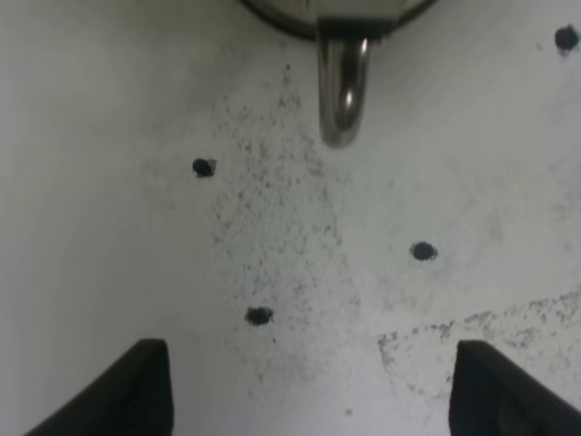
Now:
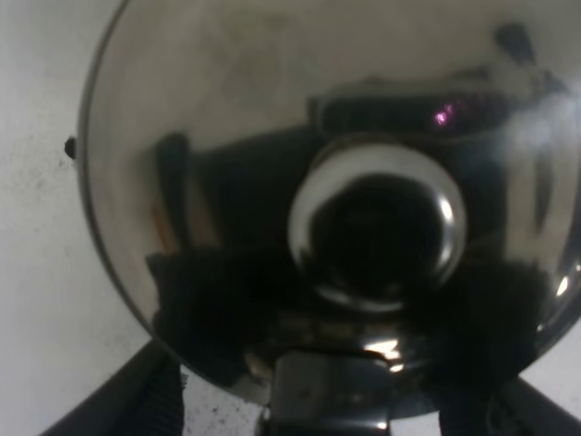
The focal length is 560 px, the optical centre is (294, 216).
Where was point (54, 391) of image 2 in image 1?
[97, 182]
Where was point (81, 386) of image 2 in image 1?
[122, 176]
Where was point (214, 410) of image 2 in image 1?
[240, 195]
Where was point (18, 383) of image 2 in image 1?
[65, 176]
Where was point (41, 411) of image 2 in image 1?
[85, 204]
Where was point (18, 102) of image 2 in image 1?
out of view
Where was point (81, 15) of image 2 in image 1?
out of view
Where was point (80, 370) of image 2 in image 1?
[121, 161]
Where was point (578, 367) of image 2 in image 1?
[554, 135]
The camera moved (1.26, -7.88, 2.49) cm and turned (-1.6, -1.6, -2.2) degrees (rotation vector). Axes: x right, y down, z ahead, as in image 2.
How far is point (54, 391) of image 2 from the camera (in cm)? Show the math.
Same point in image 1: (97, 182)
Lens distortion: small
With the camera's turn undone = (97, 182) rotated by (1.6, 1.6, 2.2) degrees = (116, 159)
Parallax in y = 159 - 391 = -232 px
Pixels from centre = 159 - 216 = -57 px
Depth = (focal length * move down - pixels from centre * move ahead) / parallax = (560 * (-7.88) - (-57) * 2.49) / (-232) = (-4412.8 - (-141.93)) / (-232) = -4270.87 / (-232) = 18.4 cm
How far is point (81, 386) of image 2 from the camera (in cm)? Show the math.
Same point in image 1: (122, 176)
Lens distortion: small
With the camera's turn undone = (122, 176) rotated by (1.6, 1.6, 2.2) degrees = (141, 154)
Parallax in y = 154 - 386 = -232 px
Pixels from centre = 154 - 216 = -62 px
Depth = (focal length * move down - pixels from centre * move ahead) / parallax = (560 * (-7.88) - (-62) * 2.49) / (-232) = (-4412.8 - (-154.38)) / (-232) = -4258.42 / (-232) = 18.4 cm
